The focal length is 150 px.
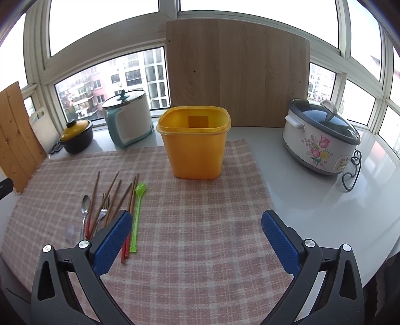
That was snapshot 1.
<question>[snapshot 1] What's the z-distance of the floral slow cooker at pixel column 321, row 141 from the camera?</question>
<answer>28.9 cm</answer>
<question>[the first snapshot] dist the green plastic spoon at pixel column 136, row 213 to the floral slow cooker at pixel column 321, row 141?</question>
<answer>46.9 cm</answer>
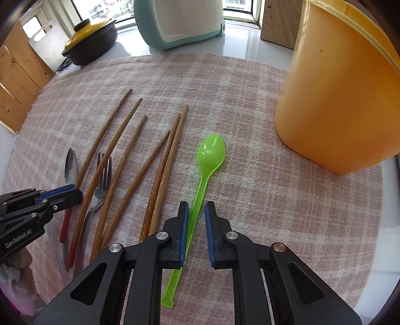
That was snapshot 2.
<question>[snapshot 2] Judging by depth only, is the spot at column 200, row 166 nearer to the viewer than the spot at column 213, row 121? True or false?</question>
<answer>True</answer>
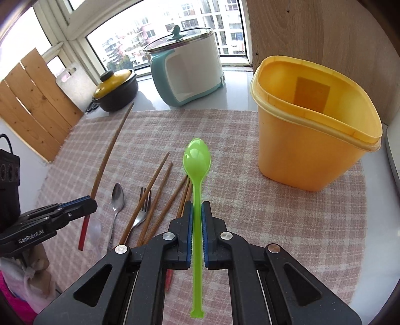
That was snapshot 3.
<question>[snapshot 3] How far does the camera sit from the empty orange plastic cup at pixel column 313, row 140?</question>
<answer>9.9 cm</answer>
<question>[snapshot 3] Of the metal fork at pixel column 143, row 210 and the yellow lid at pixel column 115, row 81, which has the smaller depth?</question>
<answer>The metal fork</answer>
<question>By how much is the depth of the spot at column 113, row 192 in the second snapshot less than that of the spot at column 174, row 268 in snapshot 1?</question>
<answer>8.1 cm</answer>
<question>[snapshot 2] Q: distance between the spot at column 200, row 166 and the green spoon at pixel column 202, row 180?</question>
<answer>1.2 cm</answer>
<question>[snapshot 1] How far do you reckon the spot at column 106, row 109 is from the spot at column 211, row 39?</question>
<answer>41.5 cm</answer>
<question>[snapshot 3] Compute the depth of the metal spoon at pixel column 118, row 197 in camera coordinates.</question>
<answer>24.8 cm</answer>
